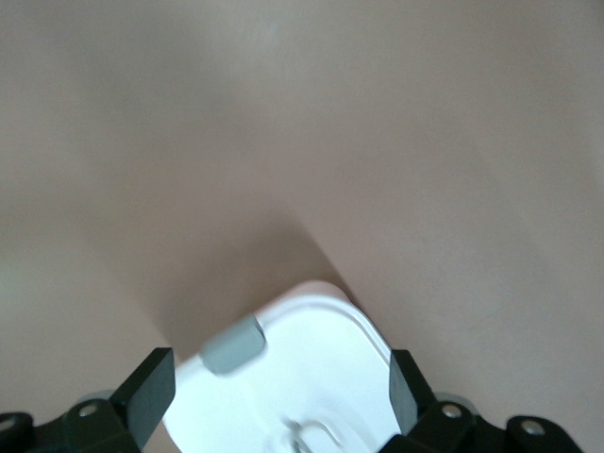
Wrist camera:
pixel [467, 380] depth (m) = 0.501
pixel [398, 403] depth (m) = 0.136
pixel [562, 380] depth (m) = 0.493
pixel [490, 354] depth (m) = 0.492
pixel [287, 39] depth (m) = 0.443
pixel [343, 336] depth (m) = 0.335
